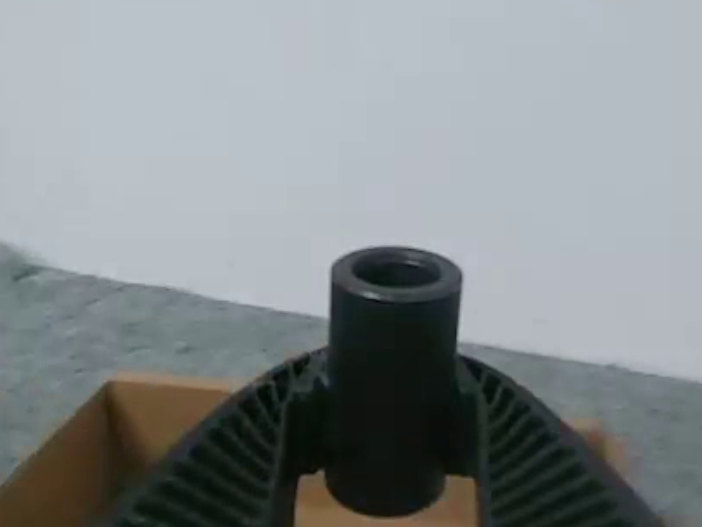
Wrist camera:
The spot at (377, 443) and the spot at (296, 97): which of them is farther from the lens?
the spot at (296, 97)

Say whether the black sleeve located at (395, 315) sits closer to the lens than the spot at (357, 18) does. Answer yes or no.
yes

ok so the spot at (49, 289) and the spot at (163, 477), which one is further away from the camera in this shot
the spot at (49, 289)

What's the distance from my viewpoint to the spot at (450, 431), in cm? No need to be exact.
about 12cm

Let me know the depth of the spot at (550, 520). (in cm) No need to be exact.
about 8cm

